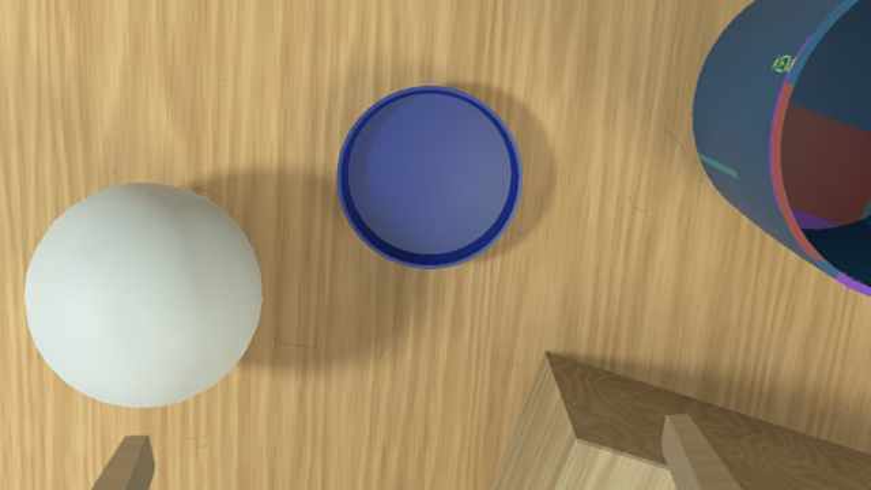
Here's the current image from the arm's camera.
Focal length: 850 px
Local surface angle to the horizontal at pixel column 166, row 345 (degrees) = 23°
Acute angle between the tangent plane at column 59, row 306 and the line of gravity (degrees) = 65°
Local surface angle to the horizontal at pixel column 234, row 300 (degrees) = 63°
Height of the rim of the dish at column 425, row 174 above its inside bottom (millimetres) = 8 mm
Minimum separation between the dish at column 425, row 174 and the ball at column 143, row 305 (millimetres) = 31 mm
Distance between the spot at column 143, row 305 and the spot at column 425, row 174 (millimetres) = 99 mm
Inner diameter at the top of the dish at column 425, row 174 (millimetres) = 57 mm
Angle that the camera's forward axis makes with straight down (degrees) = 15°
